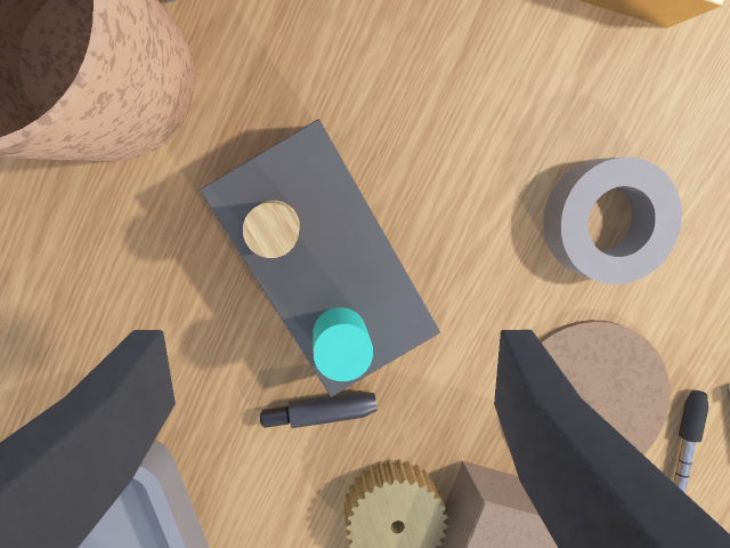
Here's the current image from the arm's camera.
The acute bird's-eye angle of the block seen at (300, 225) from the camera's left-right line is 60 deg.
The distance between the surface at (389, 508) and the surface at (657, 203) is 0.188 m.
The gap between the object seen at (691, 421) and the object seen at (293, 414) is 0.161 m.
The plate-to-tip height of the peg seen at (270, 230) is 0.021 m.
